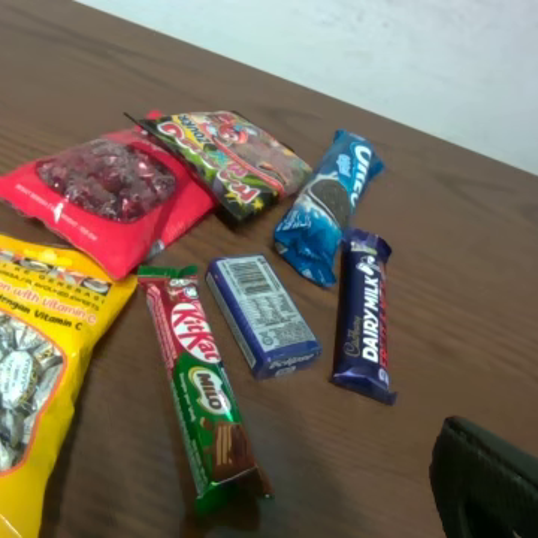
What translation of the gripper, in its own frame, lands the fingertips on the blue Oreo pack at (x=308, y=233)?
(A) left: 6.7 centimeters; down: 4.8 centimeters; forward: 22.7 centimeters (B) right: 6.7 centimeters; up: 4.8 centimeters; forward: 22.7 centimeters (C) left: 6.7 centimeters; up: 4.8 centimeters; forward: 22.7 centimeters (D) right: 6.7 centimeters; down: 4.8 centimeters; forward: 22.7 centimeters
D
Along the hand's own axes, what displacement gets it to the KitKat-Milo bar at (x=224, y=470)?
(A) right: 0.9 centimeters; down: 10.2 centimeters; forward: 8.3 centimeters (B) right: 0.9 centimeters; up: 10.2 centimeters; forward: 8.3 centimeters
A
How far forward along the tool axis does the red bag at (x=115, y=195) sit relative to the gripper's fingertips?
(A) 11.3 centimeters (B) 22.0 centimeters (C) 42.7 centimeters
B
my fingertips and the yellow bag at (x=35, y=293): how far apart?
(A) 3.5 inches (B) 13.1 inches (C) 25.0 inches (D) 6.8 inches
D
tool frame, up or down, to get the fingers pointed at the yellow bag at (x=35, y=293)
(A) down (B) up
A
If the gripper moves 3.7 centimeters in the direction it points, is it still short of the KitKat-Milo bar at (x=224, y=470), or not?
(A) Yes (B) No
A
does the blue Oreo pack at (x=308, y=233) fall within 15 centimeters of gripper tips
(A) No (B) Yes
A
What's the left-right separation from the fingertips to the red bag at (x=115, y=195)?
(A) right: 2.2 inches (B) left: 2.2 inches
B
